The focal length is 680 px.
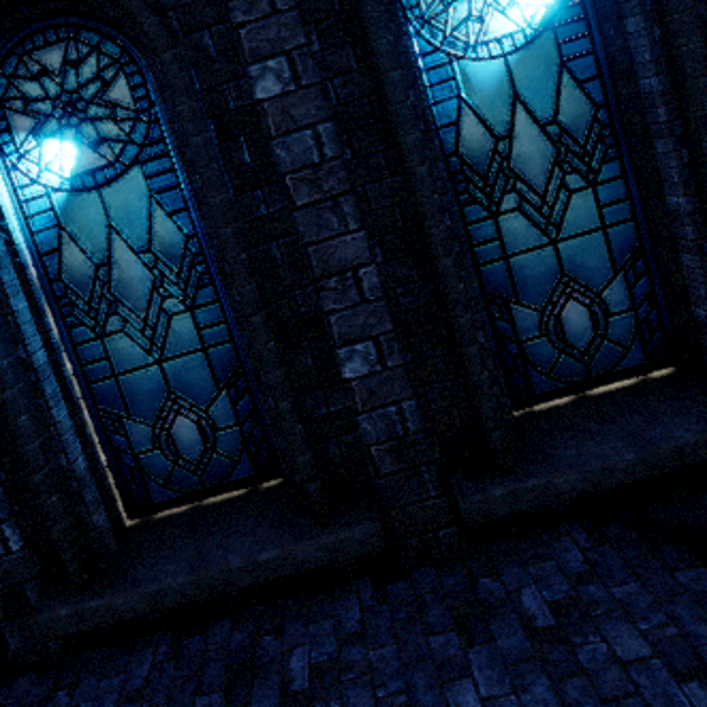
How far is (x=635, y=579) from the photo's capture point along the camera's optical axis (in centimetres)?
461

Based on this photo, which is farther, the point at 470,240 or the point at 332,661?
the point at 470,240

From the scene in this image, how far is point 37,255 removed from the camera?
4728 mm

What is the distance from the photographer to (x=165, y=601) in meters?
4.76

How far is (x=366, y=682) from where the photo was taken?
14.4 feet

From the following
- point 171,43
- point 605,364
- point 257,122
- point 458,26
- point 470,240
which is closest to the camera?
point 171,43

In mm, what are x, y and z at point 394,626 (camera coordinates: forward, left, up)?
(4737, -217, -1692)

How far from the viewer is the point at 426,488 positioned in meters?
5.03

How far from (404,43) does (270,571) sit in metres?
3.53

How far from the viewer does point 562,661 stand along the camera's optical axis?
13.7 ft

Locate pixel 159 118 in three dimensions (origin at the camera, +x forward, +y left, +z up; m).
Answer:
(4.52, 1.38, 1.67)

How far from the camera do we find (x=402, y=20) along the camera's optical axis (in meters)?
4.49

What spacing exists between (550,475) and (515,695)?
4.22 ft

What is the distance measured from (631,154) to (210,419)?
359cm

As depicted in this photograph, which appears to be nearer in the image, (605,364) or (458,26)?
(458,26)

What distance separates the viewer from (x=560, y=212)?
5.00m

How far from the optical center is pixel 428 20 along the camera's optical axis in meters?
4.51

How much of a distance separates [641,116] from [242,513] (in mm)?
3948

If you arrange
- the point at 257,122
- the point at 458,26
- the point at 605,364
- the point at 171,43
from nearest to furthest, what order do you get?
the point at 171,43 → the point at 257,122 → the point at 458,26 → the point at 605,364

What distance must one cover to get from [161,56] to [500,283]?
285cm

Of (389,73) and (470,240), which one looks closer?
(389,73)

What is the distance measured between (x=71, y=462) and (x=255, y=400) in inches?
54.2

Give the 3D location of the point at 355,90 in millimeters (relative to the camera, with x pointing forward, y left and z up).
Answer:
(4232, -9, 1699)
